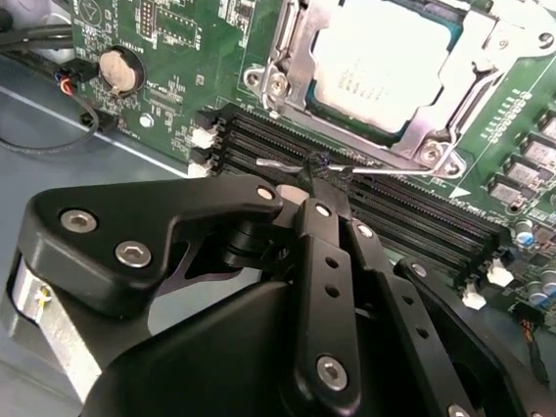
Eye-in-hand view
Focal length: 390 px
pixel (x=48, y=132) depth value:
21 cm
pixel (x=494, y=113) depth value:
14 cm
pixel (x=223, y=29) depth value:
16 cm
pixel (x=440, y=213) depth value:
18 cm
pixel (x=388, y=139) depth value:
16 cm
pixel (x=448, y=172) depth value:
16 cm
